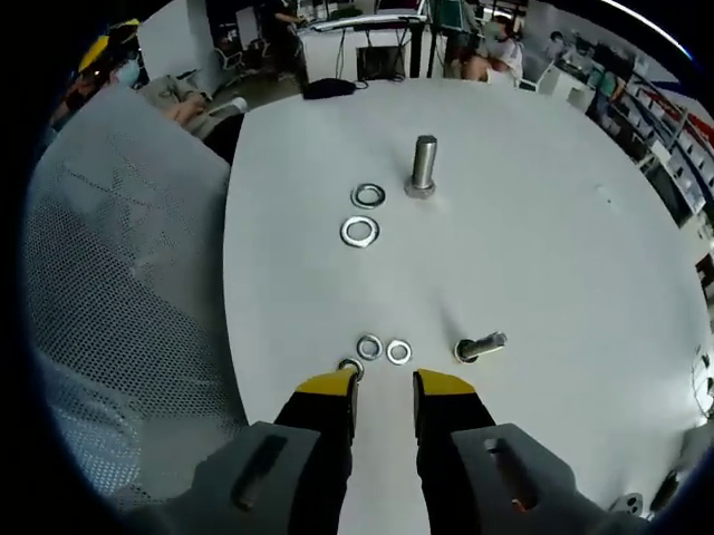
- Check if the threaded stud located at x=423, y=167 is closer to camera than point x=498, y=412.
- No.
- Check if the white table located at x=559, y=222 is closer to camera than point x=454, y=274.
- No.
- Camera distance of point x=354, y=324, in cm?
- 18.2 centimeters.
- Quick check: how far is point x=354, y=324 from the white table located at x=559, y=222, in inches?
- 10.9 inches.
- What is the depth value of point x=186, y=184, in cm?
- 21.7 centimeters.
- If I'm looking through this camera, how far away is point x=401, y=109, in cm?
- 34.7 centimeters.
